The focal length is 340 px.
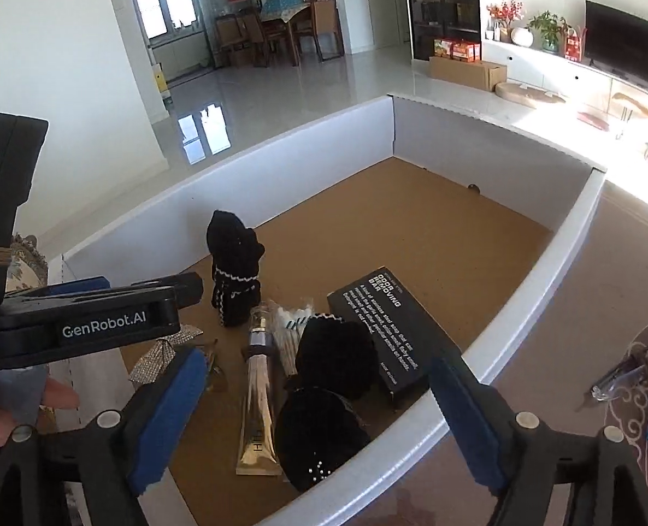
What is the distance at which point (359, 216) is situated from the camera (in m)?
0.393

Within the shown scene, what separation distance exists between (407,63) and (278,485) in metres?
3.900

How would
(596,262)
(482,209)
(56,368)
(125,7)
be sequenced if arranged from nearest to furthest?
(56,368), (596,262), (482,209), (125,7)

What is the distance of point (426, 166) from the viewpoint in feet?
1.471

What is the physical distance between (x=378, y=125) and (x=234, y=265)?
0.977 feet

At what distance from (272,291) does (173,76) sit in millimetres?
5266

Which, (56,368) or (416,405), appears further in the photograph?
(56,368)

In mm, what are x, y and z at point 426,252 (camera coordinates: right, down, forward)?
(106, -11, 338)

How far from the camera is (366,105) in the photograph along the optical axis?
0.406 meters

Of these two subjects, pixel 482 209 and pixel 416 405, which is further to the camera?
pixel 482 209

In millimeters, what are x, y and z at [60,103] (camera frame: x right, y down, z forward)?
(-1364, -831, 1197)

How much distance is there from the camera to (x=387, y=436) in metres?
0.122

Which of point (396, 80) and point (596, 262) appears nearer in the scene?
point (596, 262)

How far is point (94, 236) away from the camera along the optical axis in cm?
28.0

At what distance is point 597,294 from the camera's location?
10.22 inches

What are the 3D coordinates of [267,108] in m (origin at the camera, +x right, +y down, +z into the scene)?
(-0.466, -1.302, 2.597)

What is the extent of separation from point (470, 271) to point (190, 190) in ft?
0.967

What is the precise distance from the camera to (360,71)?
10.170ft

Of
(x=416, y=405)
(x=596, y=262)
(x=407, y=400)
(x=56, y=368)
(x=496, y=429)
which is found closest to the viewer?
(x=496, y=429)

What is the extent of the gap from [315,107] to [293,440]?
2.600m

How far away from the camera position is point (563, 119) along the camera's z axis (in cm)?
182.6

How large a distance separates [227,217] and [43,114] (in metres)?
1.803

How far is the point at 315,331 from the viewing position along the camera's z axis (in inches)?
7.54
